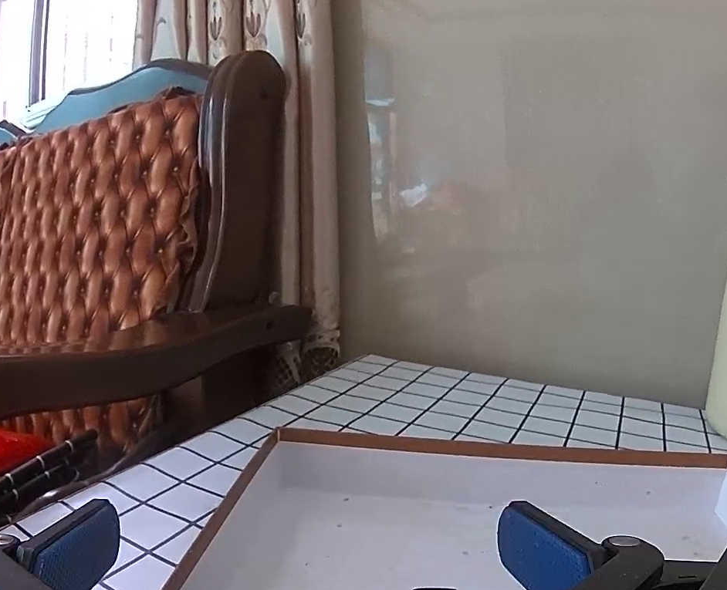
Given pixel (677, 377) and pixel (11, 495), the farther one from the lens is pixel (677, 377).
The range from the camera to pixel (69, 73) is one hundred twenty-five centimetres.
From the lens, pixel (157, 526) is about thirty-two centimetres away.
